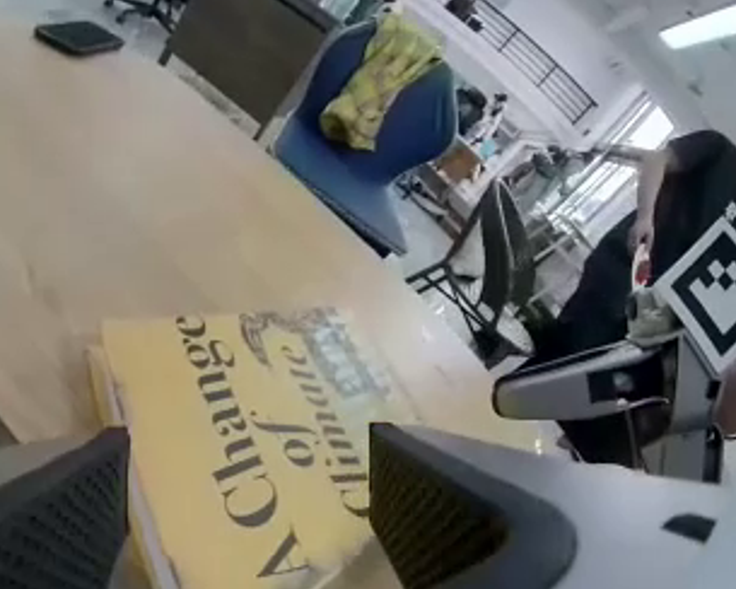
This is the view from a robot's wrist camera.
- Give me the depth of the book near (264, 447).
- Roughly 182 mm
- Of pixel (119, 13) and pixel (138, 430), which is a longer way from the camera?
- Pixel (119, 13)
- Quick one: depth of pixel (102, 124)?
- Roughly 274 mm
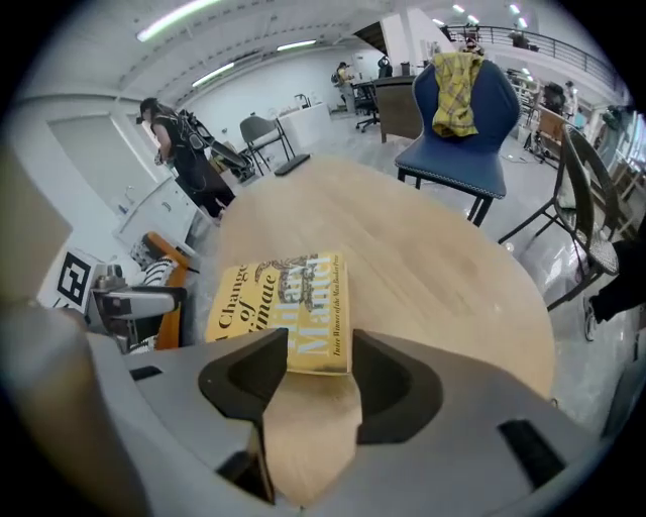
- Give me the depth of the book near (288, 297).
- Roughly 203 mm
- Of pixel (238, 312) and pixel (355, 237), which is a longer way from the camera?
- Pixel (355, 237)
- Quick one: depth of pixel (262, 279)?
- Roughly 234 mm
